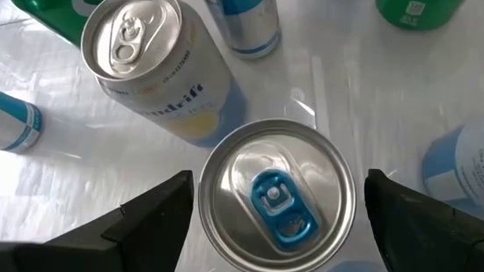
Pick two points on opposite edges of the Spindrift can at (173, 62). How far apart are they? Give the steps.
Physical size: about 6.0 cm
Opposite edges: (115, 100), (211, 38)
Apparent size = sqrt((211 - 115)^2 + (100 - 38)^2) = 114 px
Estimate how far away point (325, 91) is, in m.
0.24
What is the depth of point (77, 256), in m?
0.05
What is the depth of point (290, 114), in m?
0.24
